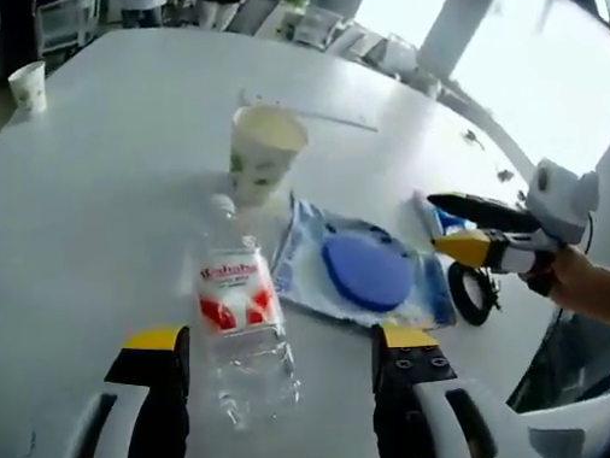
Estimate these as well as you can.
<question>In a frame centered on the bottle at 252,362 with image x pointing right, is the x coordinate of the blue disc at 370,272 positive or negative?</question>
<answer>positive</answer>
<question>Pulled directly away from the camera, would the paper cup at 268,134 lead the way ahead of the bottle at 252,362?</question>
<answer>yes</answer>
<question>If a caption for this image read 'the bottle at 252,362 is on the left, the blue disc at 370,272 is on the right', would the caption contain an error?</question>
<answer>no</answer>
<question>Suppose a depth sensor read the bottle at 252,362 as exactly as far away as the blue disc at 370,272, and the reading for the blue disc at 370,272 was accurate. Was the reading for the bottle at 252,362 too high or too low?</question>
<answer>too high</answer>
